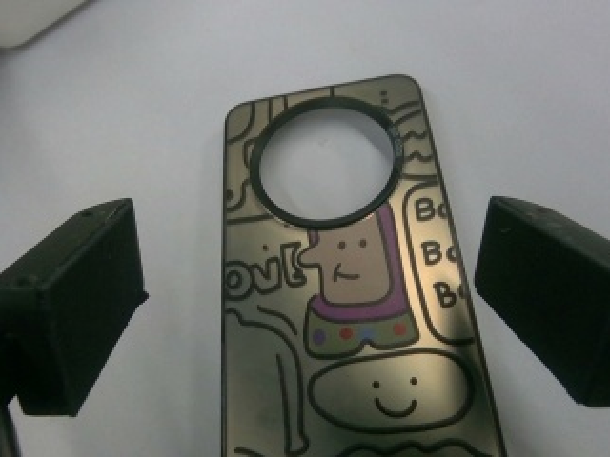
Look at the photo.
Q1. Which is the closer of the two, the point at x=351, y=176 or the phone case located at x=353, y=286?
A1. The phone case located at x=353, y=286, it seems.

